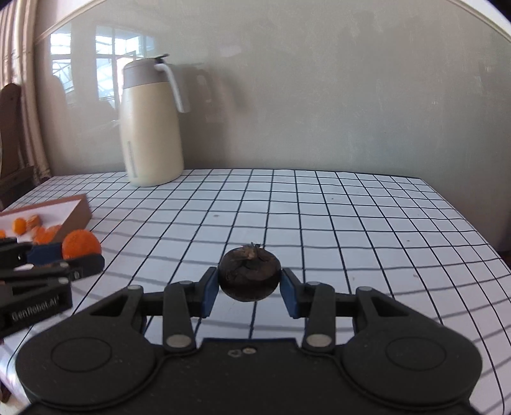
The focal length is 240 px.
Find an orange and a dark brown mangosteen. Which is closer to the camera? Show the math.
Orange: pixel (81, 244), depth ≈ 16.9 cm
Dark brown mangosteen: pixel (249, 275), depth ≈ 13.4 cm
Compare the depths: 13.4 < 16.9
Answer: dark brown mangosteen
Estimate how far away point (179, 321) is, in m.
0.067
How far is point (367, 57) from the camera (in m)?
0.409
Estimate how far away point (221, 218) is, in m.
0.360
